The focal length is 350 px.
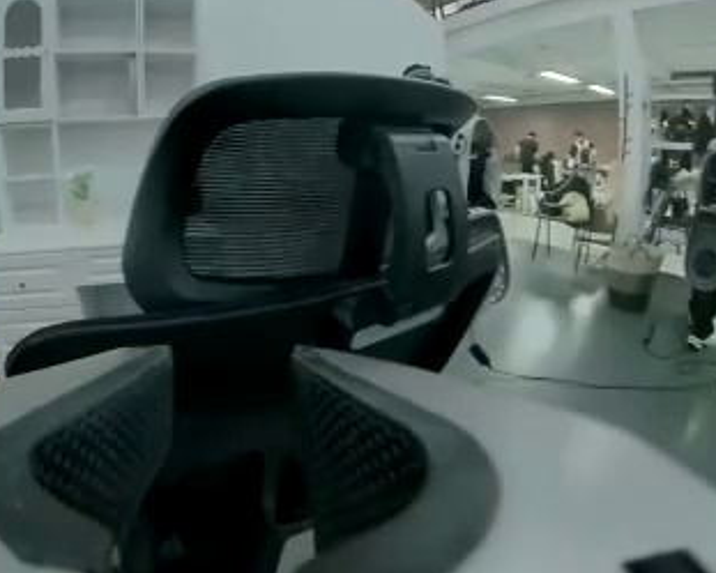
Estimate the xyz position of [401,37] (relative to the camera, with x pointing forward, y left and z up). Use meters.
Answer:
(2.203, -0.441, 1.747)

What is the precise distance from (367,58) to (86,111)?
5.992ft

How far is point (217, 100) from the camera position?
170 mm

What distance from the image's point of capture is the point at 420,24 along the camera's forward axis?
2283 millimetres

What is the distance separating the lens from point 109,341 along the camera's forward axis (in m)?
0.18

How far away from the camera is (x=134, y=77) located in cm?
112.3

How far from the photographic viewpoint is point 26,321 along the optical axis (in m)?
0.94

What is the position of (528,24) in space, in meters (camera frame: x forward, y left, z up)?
(3.465, -2.279, 2.836)

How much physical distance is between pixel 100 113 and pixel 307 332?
170.1cm

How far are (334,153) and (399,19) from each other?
8.718 feet

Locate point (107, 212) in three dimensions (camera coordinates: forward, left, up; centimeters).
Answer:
(135.0, 118.7, 30.3)

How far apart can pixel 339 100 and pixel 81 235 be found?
4.617ft

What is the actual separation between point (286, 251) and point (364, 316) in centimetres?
7.3

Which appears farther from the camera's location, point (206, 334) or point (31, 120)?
point (31, 120)

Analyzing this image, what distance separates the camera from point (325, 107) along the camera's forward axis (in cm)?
20.2

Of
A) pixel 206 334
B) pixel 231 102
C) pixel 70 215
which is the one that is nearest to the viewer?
pixel 231 102

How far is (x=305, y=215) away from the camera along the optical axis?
0.825 ft

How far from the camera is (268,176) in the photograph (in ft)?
0.73

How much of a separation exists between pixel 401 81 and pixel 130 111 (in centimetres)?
163.1

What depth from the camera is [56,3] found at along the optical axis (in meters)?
0.78

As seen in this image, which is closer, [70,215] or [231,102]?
[231,102]

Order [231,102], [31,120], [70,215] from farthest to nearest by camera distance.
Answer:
1. [70,215]
2. [31,120]
3. [231,102]

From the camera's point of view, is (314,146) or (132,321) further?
(314,146)
